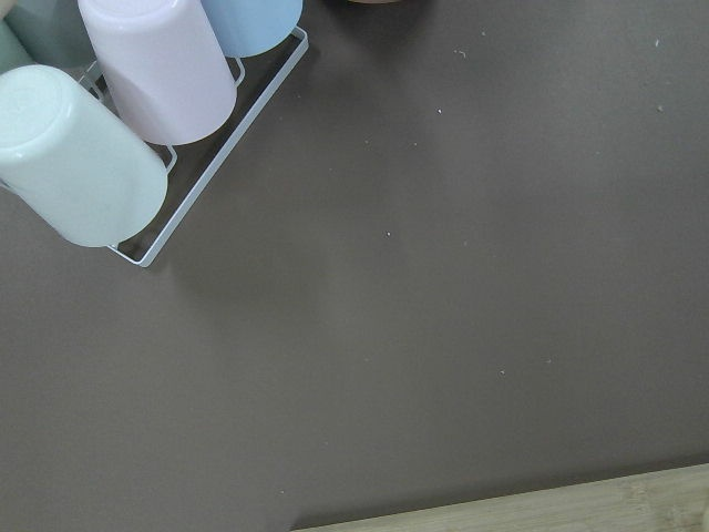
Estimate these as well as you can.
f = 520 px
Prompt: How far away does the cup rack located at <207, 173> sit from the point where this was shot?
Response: 39.5 cm

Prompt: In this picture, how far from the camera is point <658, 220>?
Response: 40.2 cm

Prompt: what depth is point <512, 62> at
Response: 42.3 cm

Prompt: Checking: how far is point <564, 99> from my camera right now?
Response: 41.8 cm

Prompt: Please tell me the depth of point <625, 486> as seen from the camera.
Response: 35.2 cm

